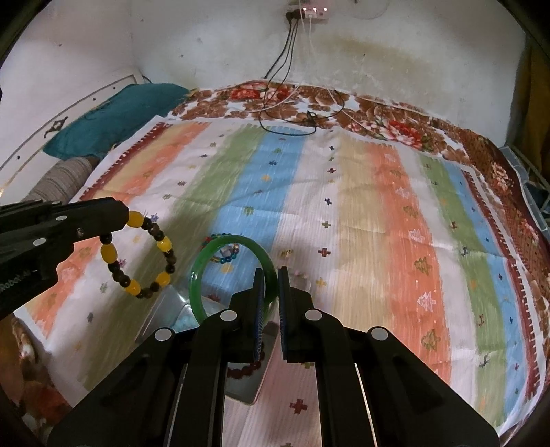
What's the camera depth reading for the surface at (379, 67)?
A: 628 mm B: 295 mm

A

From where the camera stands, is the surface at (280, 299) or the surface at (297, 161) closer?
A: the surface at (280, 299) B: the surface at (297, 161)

A

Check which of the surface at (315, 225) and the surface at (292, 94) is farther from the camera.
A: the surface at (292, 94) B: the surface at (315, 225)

A

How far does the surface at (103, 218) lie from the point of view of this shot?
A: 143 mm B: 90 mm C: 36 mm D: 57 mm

B

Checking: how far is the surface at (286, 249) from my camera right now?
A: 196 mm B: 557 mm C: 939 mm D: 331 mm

D

